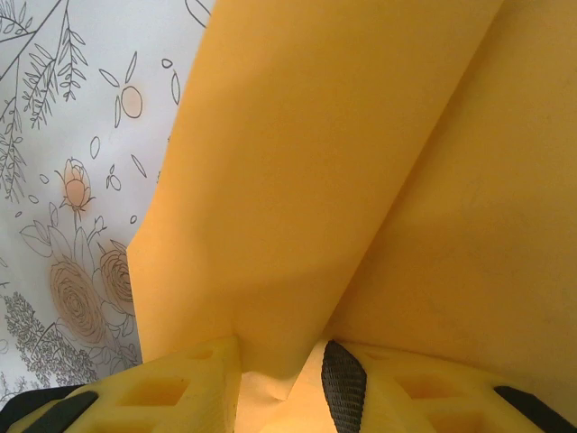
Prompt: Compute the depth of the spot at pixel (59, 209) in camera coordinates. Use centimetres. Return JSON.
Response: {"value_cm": 13.9}

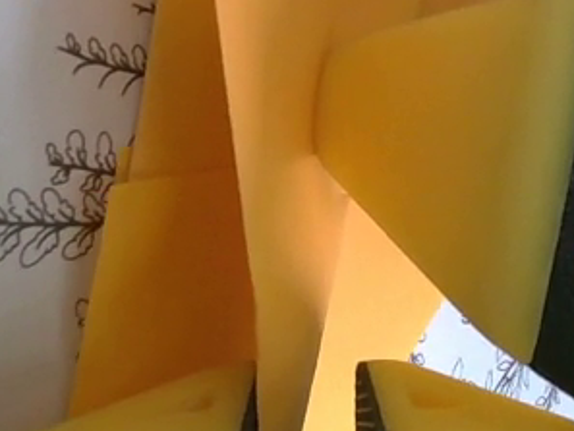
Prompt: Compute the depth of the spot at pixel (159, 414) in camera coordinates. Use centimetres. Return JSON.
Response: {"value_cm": 7.8}

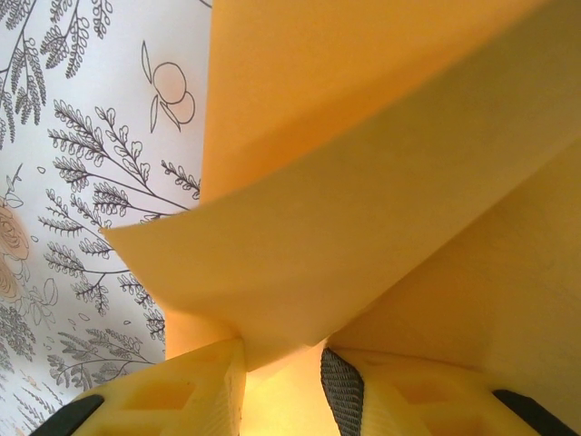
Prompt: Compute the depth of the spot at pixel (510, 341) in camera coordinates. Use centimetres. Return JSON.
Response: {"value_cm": 6.6}

